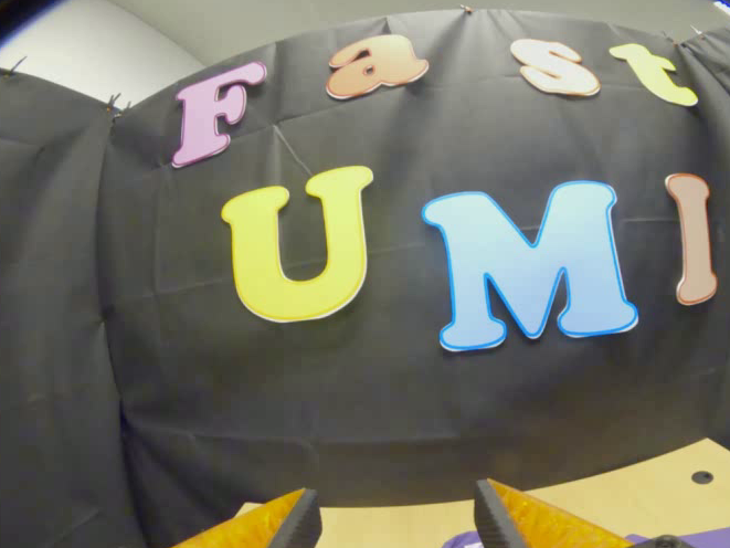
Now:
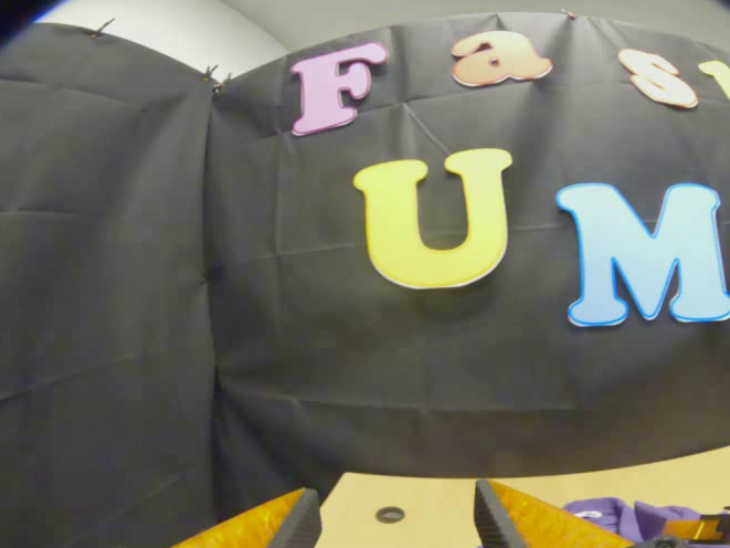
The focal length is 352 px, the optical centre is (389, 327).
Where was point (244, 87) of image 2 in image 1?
[136, 118]
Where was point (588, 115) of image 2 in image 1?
[465, 116]
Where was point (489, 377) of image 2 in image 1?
[362, 408]
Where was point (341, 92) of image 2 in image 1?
[218, 118]
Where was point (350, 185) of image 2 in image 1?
[219, 217]
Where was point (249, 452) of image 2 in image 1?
[164, 483]
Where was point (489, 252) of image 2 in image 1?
[349, 279]
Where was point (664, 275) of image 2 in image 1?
[548, 287]
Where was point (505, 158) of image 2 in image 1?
[366, 175]
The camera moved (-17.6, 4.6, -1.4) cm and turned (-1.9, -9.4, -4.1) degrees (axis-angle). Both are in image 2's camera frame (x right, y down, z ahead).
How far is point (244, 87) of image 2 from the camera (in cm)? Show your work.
Same point in image 1: (136, 118)
Lens distortion: too large to triangulate
Estimated depth ≈ 92.0 cm
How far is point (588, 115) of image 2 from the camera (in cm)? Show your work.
Same point in image 1: (465, 116)
Lens distortion: too large to triangulate
Estimated depth ≈ 62.7 cm
